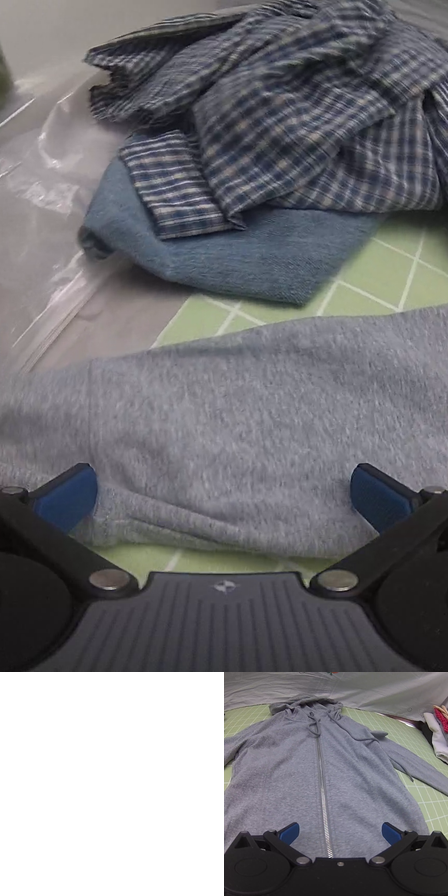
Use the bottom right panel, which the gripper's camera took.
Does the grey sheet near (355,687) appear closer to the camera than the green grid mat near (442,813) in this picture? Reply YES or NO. NO.
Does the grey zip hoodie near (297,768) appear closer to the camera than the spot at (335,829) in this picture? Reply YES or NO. NO.
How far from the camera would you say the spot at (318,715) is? The z-distance from the camera to the spot at (318,715) is 36.6 cm.
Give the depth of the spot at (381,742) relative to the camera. In camera coordinates, the spot at (381,742) has a depth of 36.3 cm.
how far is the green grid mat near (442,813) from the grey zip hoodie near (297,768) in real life Measured in 3D, the distance from the grey zip hoodie near (297,768) to the green grid mat near (442,813) is 37.1 cm.
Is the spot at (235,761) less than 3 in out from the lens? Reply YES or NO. NO.
